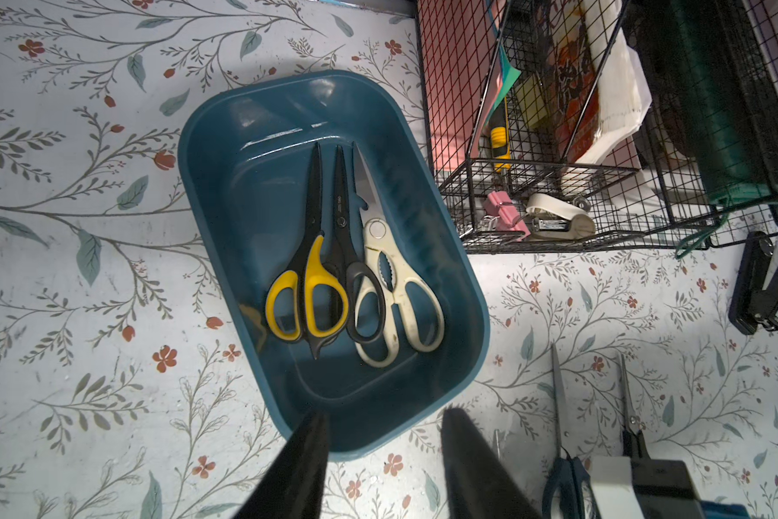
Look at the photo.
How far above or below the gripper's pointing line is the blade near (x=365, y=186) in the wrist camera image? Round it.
The up/down move of the end effector in its own frame that lines it up with the blade near (x=365, y=186) is 0.02m up.

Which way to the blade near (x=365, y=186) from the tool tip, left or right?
Relative to the end effector, the blade near (x=365, y=186) falls on the left.

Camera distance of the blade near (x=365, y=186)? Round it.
In camera coordinates, the blade near (x=365, y=186) has a depth of 0.28m.

